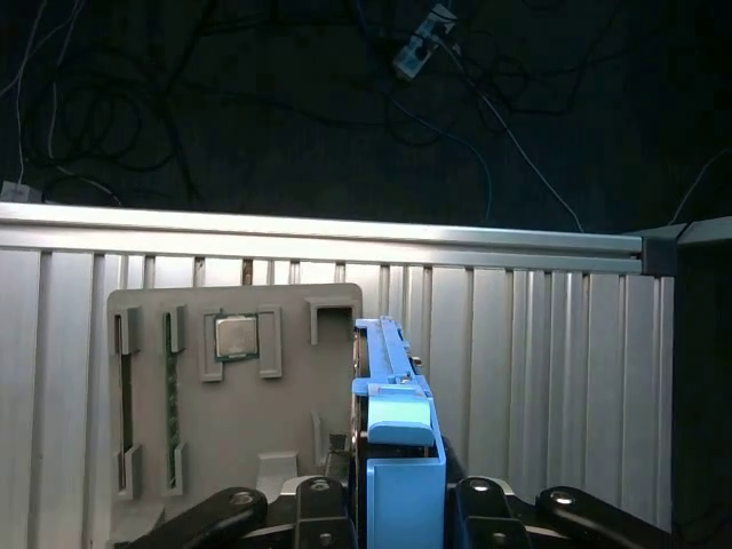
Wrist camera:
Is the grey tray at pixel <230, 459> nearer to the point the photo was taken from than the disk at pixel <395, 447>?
No

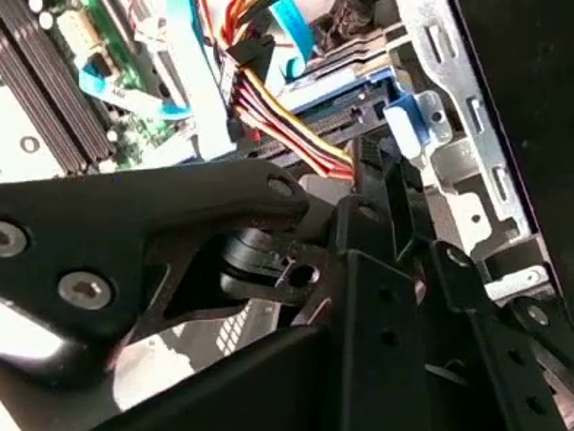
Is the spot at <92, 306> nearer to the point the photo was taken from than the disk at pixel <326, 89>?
Yes

